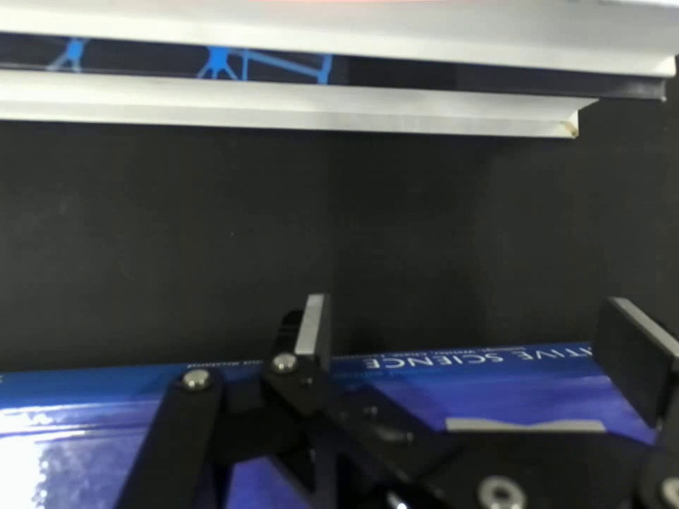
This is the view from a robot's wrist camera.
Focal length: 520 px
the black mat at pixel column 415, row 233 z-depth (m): 0.191
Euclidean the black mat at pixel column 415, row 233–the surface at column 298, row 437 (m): 0.100
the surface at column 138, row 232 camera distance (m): 0.181
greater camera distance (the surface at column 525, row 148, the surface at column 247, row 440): surface at column 525, row 148
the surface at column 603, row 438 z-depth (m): 0.093
